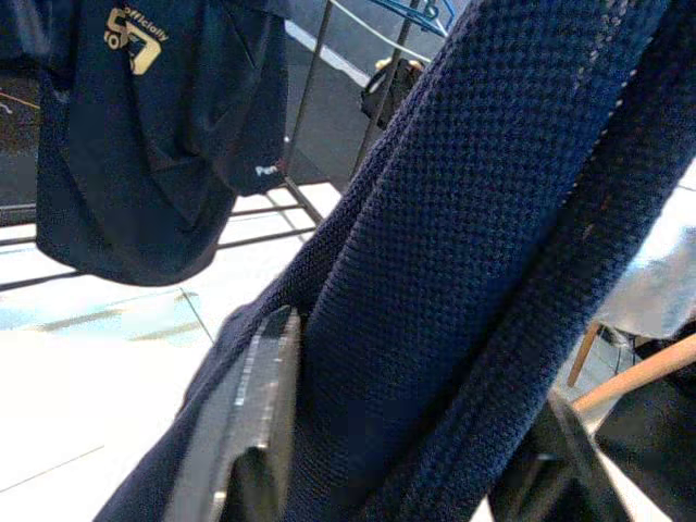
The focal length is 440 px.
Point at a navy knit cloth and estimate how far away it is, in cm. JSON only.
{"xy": [516, 184], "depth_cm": 6.4}
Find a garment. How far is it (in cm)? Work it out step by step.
Location: (163, 106)
Opposite edges: (40, 139), (282, 145)
Size in the image = √((282 − 40)² + (145 − 139)²) = 242 px
True size ≈ 33.3 cm
Depth = focal length × true size / size in the image = 440 × 33.3 / 242 = 60.5 cm
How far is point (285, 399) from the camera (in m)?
0.073
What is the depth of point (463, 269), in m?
0.068
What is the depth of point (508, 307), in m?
0.070
